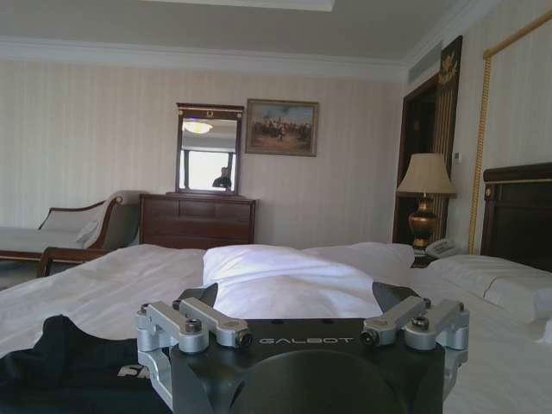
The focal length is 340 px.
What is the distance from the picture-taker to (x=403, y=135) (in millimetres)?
3624

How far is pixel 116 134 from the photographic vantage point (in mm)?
3740

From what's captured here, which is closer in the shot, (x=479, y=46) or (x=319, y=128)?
(x=479, y=46)

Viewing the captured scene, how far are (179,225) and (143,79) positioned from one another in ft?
5.581

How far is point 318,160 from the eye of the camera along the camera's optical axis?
12.405ft

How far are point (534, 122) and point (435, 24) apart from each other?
1590 millimetres

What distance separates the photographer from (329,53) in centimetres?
359.7

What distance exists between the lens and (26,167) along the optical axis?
147.40 inches

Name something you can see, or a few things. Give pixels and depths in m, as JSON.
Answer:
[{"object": "black T-shirt", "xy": [60, 366], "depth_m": 0.571}]

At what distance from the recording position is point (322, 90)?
12.268 feet

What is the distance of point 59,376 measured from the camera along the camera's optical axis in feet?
1.851

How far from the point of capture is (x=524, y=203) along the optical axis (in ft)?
5.799

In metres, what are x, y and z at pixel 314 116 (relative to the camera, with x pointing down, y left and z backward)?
(-1.049, -0.407, -3.747)

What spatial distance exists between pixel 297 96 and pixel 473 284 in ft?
9.249

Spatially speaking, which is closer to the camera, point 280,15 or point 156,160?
point 280,15

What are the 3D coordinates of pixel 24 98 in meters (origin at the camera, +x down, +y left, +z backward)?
(-1.235, 2.776, -3.706)

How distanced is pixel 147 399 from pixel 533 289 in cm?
135.1
